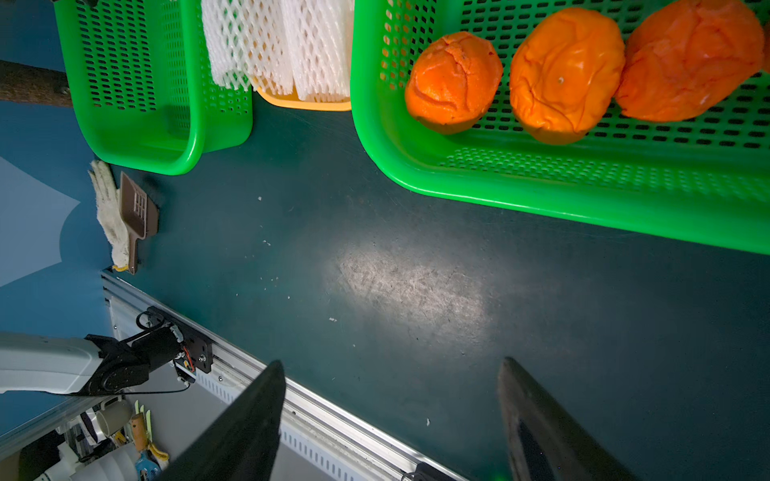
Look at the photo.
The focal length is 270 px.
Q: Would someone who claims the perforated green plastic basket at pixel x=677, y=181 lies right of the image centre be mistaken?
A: no
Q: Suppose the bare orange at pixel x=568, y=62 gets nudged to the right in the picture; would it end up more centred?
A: no
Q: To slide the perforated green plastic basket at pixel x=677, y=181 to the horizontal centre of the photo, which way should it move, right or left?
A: left
